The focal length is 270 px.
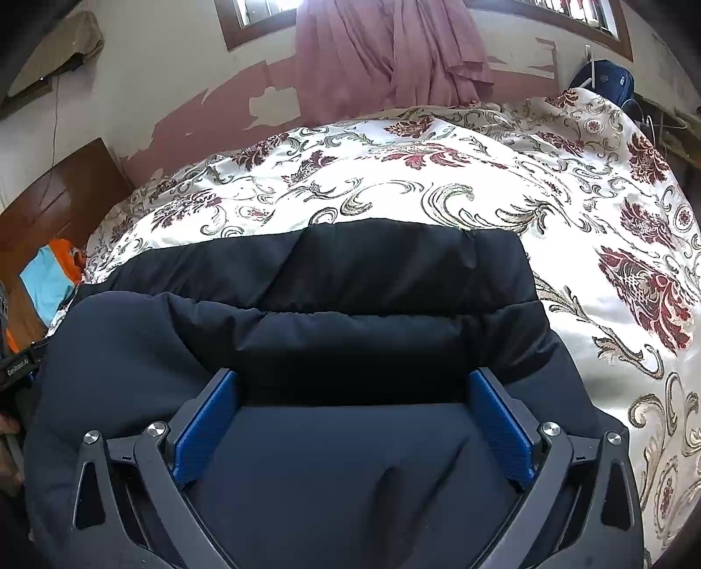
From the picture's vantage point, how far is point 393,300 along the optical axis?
0.12 meters

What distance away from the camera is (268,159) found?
2.059 ft

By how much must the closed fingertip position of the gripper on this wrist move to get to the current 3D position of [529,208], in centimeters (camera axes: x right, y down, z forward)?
(14.7, -10.9, 5.3)

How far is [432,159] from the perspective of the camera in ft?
0.81

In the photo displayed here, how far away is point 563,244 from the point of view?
0.15 m

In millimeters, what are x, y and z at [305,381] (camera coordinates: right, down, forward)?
(-21, 37, 112)

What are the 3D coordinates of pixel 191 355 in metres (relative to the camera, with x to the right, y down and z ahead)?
(-0.081, 0.030, 0.116)

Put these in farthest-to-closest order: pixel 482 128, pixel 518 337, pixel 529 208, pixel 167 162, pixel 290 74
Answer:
pixel 167 162 > pixel 290 74 > pixel 482 128 > pixel 529 208 > pixel 518 337

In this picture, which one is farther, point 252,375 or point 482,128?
point 482,128

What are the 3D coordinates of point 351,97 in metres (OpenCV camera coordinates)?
(-0.006, -0.679, 0.740)

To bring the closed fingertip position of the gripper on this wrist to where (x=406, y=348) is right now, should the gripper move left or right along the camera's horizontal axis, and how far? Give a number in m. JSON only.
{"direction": "right", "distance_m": 0.021}

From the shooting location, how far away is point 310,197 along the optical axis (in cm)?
28.1

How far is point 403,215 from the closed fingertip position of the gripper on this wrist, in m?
0.12

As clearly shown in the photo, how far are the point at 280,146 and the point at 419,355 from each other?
27.91 inches

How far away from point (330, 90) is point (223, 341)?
95.6 centimetres

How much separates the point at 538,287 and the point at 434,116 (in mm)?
691

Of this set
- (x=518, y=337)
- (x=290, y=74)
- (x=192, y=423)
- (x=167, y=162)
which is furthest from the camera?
(x=167, y=162)

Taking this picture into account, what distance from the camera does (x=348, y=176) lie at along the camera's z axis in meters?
0.27

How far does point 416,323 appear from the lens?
11.2 centimetres

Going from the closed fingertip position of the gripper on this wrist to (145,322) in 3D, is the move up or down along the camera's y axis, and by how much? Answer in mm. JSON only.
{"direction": "up", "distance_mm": 23}

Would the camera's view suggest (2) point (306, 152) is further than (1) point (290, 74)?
No

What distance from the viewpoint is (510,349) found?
0.343 feet

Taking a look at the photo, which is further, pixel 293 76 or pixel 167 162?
pixel 167 162

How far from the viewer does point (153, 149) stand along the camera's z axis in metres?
0.91

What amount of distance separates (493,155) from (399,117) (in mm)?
487

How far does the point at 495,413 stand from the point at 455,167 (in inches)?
9.05

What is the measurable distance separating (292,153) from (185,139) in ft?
2.49
